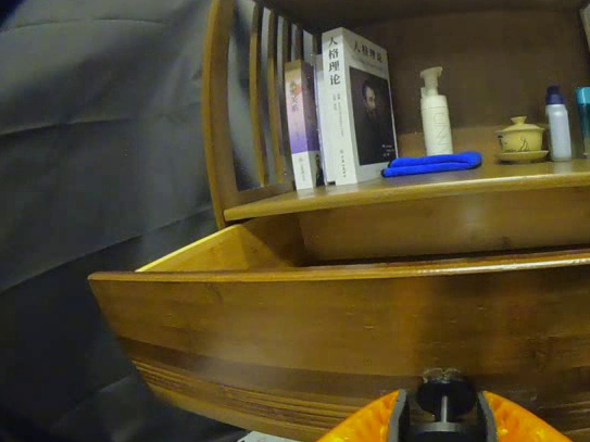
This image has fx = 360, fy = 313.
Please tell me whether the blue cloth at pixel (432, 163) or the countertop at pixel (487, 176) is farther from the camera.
the blue cloth
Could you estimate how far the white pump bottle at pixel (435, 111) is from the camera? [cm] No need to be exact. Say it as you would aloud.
forty-eight centimetres
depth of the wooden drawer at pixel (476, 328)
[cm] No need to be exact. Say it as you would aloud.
twelve centimetres
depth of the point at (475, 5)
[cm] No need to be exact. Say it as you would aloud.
forty-seven centimetres
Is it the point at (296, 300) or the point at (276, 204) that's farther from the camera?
the point at (276, 204)
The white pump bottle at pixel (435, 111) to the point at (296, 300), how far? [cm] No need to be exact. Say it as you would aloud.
forty-five centimetres
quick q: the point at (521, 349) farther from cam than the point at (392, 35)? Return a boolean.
false
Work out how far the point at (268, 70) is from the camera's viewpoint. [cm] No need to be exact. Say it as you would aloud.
forty-nine centimetres
